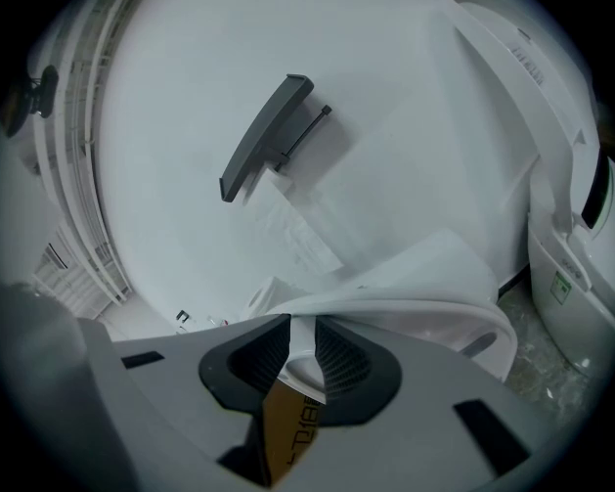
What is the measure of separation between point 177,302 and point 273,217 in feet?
4.679

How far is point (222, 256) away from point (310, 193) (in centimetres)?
41.2

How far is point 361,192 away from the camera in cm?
30.7

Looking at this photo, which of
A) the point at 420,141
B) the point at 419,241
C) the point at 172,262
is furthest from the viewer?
the point at 172,262

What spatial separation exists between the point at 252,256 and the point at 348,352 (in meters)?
0.457

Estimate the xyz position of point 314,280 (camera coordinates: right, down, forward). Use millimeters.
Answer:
(22, 110, 467)

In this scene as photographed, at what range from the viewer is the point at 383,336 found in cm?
7.0

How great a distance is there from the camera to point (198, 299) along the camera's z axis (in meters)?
0.822

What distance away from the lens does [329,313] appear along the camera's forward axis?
105 millimetres

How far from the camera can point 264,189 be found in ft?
0.913

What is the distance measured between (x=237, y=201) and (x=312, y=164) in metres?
0.230

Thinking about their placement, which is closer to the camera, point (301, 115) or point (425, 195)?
point (301, 115)

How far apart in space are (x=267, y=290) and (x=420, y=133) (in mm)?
416

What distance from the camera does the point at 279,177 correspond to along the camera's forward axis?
0.881 ft

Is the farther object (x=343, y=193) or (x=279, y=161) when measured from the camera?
(x=343, y=193)

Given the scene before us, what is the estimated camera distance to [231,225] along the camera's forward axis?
42.7 cm

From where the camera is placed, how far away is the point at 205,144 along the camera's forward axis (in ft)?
0.995

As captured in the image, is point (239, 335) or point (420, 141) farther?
point (420, 141)

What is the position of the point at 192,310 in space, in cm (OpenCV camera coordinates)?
(-96.0, 54.6, 99.3)

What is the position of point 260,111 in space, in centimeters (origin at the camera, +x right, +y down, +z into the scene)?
(-9.5, -27.4, 22.8)

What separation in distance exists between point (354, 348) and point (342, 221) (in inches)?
12.43

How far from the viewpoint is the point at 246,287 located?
1.883 feet

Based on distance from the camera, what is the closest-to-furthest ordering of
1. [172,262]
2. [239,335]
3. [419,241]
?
[239,335]
[419,241]
[172,262]
